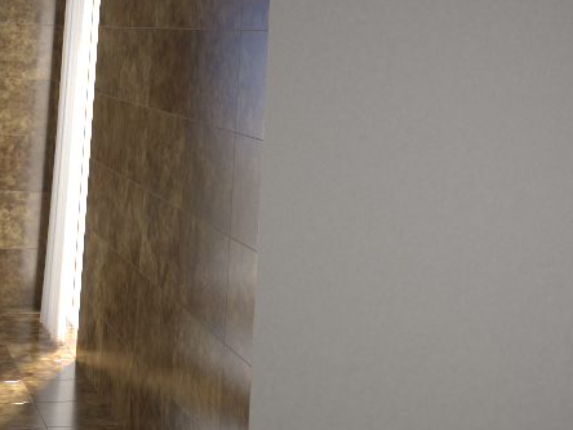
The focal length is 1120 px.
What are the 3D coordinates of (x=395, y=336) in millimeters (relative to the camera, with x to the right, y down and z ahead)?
(356, 382, 4017)

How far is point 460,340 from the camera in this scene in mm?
4112

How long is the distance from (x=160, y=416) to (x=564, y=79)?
6.82 ft

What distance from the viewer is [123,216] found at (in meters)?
5.44

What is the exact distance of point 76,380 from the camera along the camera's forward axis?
5.99 meters

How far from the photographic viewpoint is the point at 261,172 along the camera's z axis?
148 inches

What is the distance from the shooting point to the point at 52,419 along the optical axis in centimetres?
540

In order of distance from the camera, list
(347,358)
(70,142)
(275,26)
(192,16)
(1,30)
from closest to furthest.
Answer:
(275,26), (347,358), (192,16), (70,142), (1,30)

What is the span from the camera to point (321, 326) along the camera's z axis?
3909 millimetres

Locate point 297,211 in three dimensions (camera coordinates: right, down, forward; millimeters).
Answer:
(35, -17, 3816)

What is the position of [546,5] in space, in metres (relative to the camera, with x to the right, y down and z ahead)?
(0.94, -0.74, 4.06)

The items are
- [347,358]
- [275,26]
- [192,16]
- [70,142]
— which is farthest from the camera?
[70,142]

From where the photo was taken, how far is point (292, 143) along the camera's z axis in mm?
3774

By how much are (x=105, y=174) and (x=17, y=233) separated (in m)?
1.72

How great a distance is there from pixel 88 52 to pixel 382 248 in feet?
12.0

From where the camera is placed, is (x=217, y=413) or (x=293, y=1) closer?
(x=293, y=1)

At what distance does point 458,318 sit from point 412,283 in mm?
216

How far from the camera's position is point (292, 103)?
3.75 meters

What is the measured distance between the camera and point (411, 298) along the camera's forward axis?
4.02m

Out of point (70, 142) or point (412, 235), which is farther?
point (70, 142)

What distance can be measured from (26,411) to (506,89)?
9.11 feet

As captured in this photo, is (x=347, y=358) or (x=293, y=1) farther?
(x=347, y=358)

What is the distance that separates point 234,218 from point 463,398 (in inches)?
38.4
